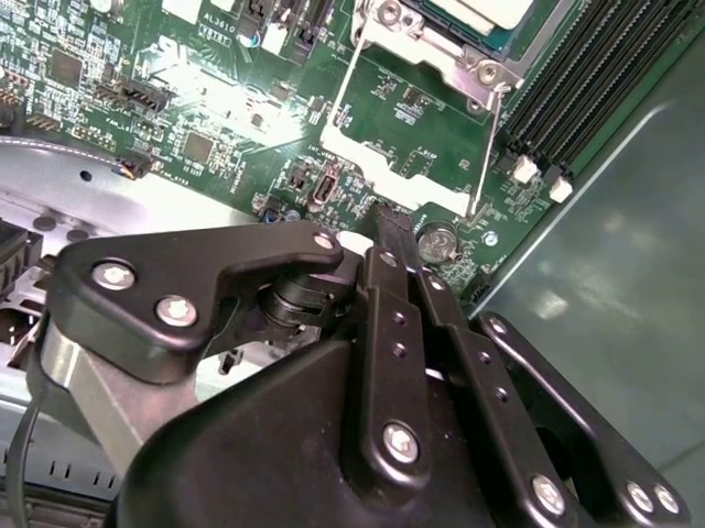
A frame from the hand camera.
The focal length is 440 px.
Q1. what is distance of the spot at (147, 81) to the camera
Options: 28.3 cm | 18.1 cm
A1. 18.1 cm

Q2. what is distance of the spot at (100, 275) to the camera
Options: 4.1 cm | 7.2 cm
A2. 7.2 cm

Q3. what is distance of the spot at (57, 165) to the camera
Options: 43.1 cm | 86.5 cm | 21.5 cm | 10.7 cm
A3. 21.5 cm

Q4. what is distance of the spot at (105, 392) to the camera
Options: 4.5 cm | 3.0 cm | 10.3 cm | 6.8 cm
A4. 6.8 cm

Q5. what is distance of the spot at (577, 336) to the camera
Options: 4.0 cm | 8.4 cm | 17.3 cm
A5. 17.3 cm

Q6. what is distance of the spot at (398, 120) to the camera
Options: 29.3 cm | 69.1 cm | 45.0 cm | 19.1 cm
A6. 19.1 cm

